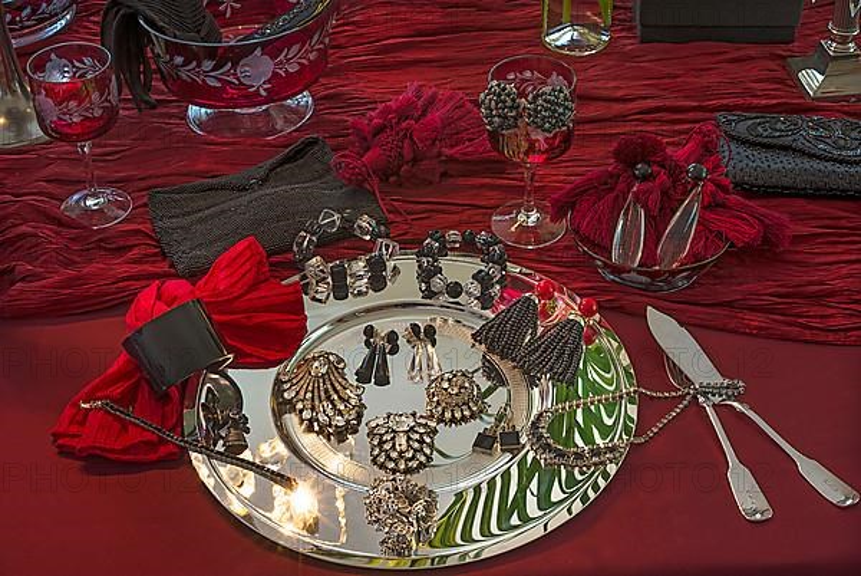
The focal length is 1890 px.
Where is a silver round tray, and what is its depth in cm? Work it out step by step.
Pixel: (455, 471)
Opposite edges: (197, 467), (636, 411)
Size in the image = sqrt((636 - 197)**2 + (467 - 411)**2) = 443 px
True size ~ 30.2 cm
Distance = focal length * true size / size in the image = 1890 * 30.2 / 443 = 128.8 cm
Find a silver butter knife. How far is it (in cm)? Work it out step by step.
Pixel: (709, 375)
Opposite edges: (649, 306), (764, 519)
Size in the image = sqrt((764 - 649)**2 + (519 - 306)**2) = 242 px
True size ~ 17.4 cm
Distance = focal length * true size / size in the image = 1890 * 17.4 / 242 = 135.9 cm
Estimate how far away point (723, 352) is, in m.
1.392
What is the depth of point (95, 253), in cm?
151.7
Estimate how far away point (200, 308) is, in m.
1.337
